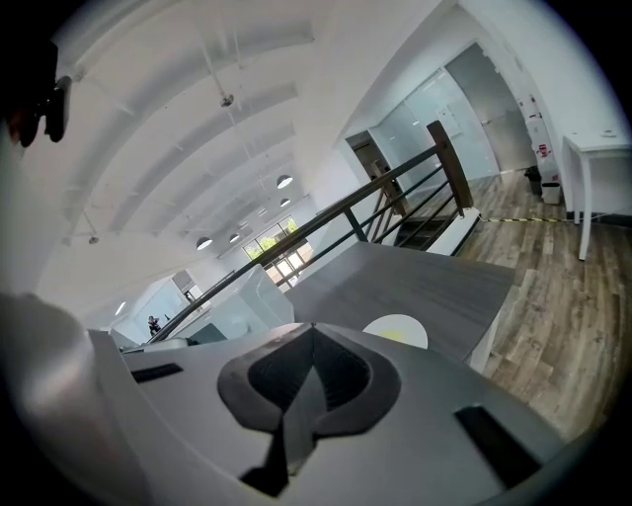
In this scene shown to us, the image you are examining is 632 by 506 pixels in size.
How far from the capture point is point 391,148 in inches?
143.26

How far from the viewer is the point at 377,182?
3.485 ft

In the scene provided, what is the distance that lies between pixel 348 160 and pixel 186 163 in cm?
405.5

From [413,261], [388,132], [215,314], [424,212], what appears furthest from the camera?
[388,132]

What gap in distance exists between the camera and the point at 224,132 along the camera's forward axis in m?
2.533

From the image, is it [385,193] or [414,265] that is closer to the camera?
[414,265]

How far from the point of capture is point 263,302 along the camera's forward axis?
1.308 feet

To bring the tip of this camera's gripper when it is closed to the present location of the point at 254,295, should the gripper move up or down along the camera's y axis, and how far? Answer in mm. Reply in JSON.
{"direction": "down", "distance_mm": 64}

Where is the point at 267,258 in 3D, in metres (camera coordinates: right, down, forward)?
(-0.312, 0.039, 0.972)

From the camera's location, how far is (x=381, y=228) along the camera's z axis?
276.7 centimetres

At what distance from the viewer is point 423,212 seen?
8.203 ft

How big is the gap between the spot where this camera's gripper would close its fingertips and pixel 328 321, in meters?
0.401

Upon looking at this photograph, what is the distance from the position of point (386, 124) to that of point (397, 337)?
16.901 ft

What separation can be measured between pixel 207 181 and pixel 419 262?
17.124 ft

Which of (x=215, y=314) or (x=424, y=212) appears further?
(x=424, y=212)

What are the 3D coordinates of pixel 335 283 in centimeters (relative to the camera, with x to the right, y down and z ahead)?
(9.8, 14.0, 67.0)

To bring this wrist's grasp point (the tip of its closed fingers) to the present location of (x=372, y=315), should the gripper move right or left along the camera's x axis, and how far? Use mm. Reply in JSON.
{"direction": "right", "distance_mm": 170}

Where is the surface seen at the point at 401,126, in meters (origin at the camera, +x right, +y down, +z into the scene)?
(2.312, -3.341, 2.885)

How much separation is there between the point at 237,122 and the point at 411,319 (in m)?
4.193

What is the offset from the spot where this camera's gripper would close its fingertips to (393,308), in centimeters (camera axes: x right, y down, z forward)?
(21.8, 9.6, 24.6)

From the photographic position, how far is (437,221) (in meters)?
1.916

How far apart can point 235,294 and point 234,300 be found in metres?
0.017

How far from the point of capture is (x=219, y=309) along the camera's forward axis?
1.024ft

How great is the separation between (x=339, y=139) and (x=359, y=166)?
0.907 meters

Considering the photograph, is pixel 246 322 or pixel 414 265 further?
pixel 414 265

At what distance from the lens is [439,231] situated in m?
1.322

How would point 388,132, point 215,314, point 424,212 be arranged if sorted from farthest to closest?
1. point 388,132
2. point 424,212
3. point 215,314
